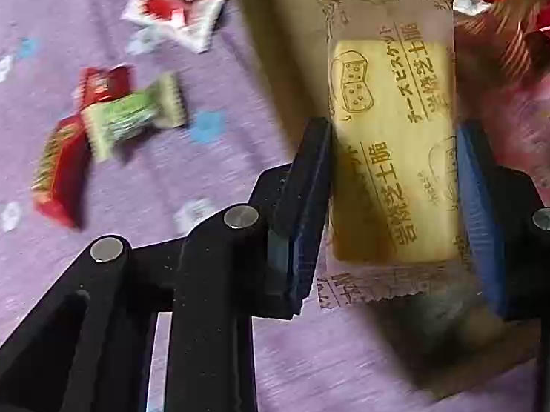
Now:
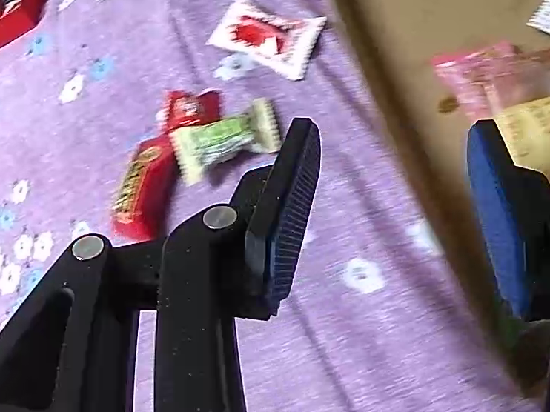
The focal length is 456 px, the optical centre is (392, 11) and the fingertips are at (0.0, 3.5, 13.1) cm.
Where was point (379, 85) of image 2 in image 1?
[278, 56]
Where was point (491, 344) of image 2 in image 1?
[383, 328]
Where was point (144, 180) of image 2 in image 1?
[60, 158]
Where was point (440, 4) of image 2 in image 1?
out of view
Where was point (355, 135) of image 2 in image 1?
[255, 108]
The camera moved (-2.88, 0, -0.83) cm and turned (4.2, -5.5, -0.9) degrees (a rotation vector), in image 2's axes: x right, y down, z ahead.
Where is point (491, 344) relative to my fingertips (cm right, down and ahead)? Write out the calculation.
Same point in image 1: (383, 328)
Lens distortion: too large to triangulate
Depth ~ 12.0 cm
Right of the camera ~ 3.3 cm
Down from the camera ~ 11.1 cm
From the fingertips = (right, down, depth) - fingertips = (3.3, 11.1, 12.0) - (0.0, 3.5, 13.1) = (3.3, 7.6, -1.1) cm
Between the fingers? no
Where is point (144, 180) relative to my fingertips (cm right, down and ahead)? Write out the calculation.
Same point in image 1: (60, 158)
Lens distortion: too large to triangulate
Depth ~ 20.7 cm
Right of the camera ~ -13.3 cm
Down from the camera ~ 9.1 cm
From the fingertips = (right, down, depth) - fingertips = (-13.3, 9.1, 20.7) - (0.0, 3.5, 13.1) = (-13.3, 5.6, 7.6) cm
Between the fingers? no
